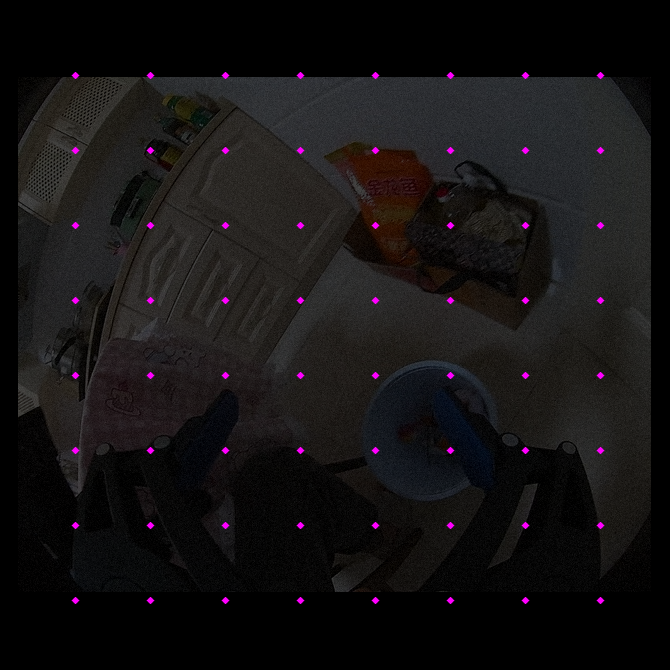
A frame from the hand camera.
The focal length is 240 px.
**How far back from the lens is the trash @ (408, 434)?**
I'd estimate 517mm.

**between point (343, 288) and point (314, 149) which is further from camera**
That's point (343, 288).

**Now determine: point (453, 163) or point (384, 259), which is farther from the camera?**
Point (384, 259) lies farther out.

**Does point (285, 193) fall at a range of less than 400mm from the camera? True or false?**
false

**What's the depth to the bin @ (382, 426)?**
The depth is 457mm.

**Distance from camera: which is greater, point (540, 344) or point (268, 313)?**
The farther one is point (268, 313).

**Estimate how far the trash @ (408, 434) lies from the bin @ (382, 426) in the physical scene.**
It comes to 111mm.

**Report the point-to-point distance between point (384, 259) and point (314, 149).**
I'd say 456mm.

